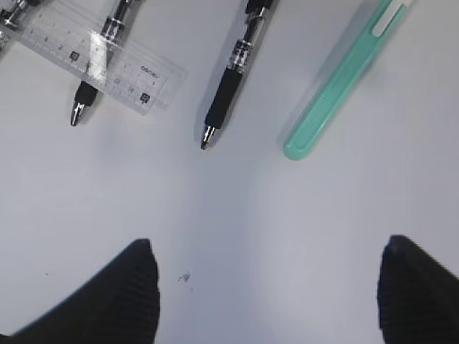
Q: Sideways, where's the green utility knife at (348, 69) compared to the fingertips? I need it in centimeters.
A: Roughly 5.5 centimeters to the right.
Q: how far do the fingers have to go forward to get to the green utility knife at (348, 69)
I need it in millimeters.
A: It's 180 millimeters.
